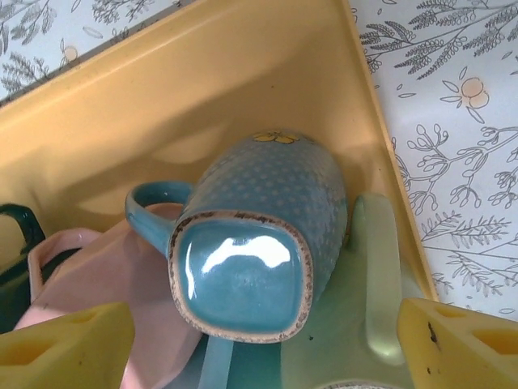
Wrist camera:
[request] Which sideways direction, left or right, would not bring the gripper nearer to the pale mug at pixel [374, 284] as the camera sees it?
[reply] left
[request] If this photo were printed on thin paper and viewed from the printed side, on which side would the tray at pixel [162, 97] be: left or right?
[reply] left
